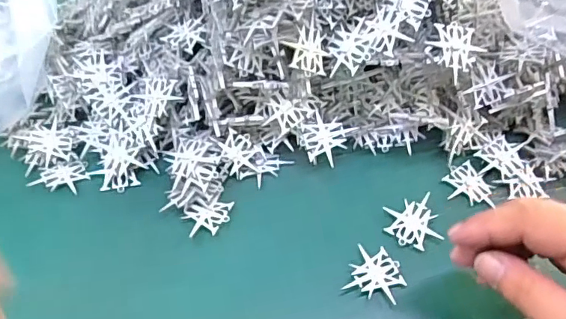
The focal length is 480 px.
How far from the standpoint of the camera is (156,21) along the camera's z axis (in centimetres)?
35.3

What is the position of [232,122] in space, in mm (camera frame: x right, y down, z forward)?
(-35, -26, 337)

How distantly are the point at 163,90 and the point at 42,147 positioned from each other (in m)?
0.10

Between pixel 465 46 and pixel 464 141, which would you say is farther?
pixel 464 141

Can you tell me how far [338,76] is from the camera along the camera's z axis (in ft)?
1.07

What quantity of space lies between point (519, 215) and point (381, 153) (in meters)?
0.14

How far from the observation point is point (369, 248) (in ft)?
1.04

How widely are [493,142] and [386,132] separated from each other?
0.256 ft

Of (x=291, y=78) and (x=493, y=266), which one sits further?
(x=291, y=78)

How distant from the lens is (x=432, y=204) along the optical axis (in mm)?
331

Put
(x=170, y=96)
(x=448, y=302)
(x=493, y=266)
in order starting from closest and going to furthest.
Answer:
(x=493, y=266), (x=448, y=302), (x=170, y=96)

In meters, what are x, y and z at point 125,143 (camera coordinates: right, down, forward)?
(-0.111, -0.011, 0.339)

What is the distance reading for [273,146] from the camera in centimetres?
35.1

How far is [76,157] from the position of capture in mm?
355

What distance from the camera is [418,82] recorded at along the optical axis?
1.123ft

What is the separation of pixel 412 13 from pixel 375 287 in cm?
17.5

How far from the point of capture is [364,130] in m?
0.35

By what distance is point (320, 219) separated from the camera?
1.086ft

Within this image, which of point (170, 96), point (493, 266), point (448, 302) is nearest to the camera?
point (493, 266)

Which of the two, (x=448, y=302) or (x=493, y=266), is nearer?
(x=493, y=266)

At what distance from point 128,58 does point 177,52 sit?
0.05 m

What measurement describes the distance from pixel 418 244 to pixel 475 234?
3.14 inches

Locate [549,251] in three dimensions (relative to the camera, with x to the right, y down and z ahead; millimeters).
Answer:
(122, 42, 219)
